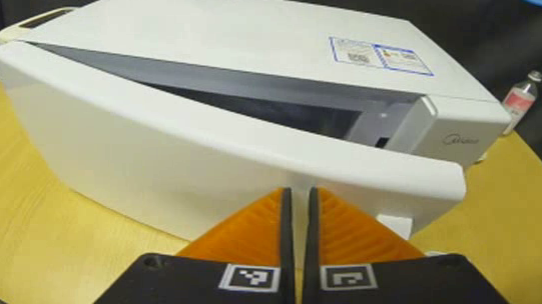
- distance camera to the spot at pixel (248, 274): 8.3 cm
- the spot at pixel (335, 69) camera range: 20.9 cm
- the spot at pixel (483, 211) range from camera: 38.6 cm
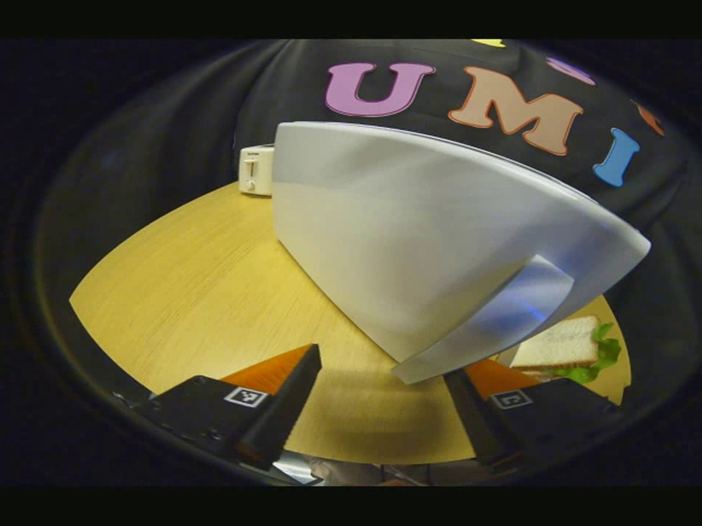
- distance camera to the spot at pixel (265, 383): 9.2 cm
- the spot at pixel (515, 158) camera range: 44.2 cm
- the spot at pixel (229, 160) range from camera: 70.6 cm
